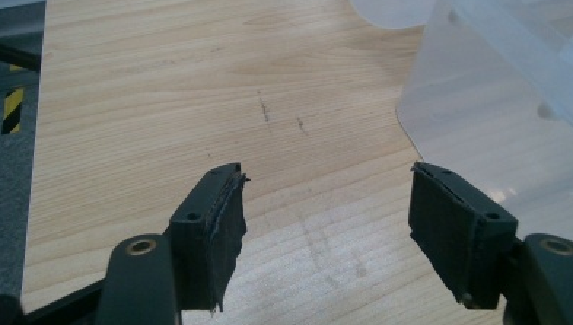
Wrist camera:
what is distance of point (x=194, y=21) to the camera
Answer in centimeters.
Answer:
That's 27.5 centimeters.
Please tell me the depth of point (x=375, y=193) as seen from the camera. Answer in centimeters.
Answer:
The depth is 18.8 centimeters.
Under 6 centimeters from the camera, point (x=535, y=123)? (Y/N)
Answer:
N
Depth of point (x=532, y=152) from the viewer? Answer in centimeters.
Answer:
Estimated at 12.6 centimeters.
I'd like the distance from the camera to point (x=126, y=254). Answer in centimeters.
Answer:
Point (x=126, y=254) sits about 6.5 centimeters away.
